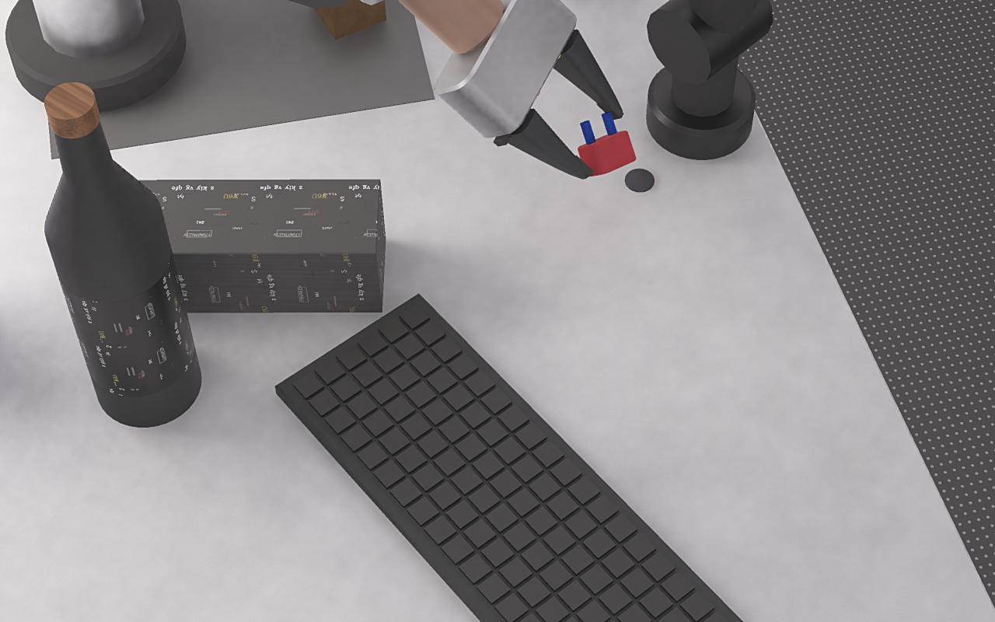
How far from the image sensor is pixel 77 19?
1.490 metres

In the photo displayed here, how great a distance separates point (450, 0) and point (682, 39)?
201mm

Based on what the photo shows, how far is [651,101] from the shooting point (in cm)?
149.5

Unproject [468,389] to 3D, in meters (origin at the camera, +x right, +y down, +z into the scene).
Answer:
(-0.021, 0.056, 1.359)

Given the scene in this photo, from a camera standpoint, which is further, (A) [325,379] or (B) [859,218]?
(B) [859,218]

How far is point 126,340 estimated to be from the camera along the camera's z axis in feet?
4.179

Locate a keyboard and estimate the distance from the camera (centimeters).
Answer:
[487, 482], 131.4 centimeters

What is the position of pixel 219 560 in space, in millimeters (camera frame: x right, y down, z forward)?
(-188, 169, 1296)

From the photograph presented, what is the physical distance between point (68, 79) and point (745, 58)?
1.459m

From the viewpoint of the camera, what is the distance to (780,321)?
140.9 cm

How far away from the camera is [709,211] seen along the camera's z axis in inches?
57.93

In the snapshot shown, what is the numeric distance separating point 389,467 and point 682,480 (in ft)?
0.668

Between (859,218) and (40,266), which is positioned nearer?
(40,266)

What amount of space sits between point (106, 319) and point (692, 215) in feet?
1.527

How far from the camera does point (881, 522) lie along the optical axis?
4.292 ft

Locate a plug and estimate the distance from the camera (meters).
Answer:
(605, 148), 1.387 meters

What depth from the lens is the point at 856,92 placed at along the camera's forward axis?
2737mm

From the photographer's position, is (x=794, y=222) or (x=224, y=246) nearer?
(x=224, y=246)

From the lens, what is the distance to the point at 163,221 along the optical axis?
1.236 m
